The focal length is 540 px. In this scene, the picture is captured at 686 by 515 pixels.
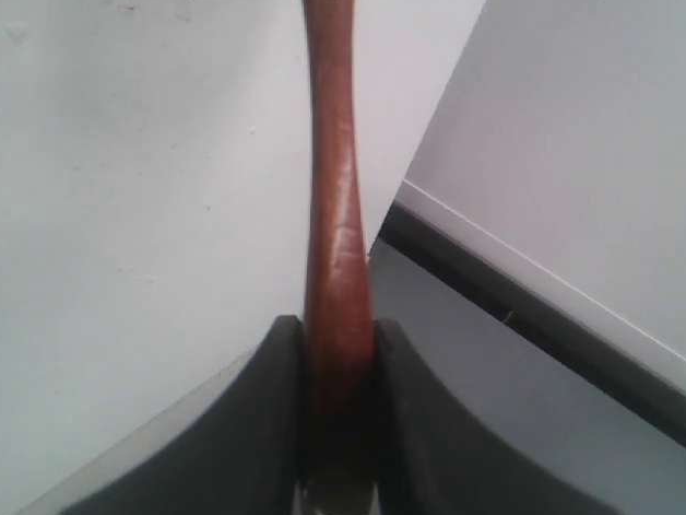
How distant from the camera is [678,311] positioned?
0.93 metres

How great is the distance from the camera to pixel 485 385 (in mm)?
1057

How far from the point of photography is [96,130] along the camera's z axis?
0.905ft

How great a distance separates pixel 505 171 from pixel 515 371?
387mm

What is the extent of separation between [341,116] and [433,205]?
105.4cm

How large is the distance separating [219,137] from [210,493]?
0.32 meters

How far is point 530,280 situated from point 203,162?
0.84 meters

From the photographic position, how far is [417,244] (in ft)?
3.82

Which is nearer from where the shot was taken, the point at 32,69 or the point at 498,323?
the point at 32,69

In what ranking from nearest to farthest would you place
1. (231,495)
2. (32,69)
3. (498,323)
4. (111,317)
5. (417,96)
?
(231,495) < (32,69) < (111,317) < (417,96) < (498,323)

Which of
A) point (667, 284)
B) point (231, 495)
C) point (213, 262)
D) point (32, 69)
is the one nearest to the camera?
point (231, 495)

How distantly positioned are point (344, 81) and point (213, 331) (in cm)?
44.7

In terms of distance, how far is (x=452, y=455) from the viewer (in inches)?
2.83

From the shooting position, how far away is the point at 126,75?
0.887ft

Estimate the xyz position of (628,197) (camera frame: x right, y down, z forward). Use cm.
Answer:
(48.2, -10.2, 91.4)

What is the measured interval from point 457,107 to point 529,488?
1046 mm

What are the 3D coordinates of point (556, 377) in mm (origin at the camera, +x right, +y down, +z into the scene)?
(410, 230, 1054)

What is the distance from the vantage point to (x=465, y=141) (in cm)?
105.3

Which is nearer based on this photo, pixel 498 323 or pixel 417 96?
pixel 417 96

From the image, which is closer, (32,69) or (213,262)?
(32,69)

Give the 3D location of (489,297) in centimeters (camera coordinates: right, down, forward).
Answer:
(29.9, 8.2, 110.5)

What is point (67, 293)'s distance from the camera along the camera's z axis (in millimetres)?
327

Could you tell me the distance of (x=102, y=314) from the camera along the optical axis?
36.6cm
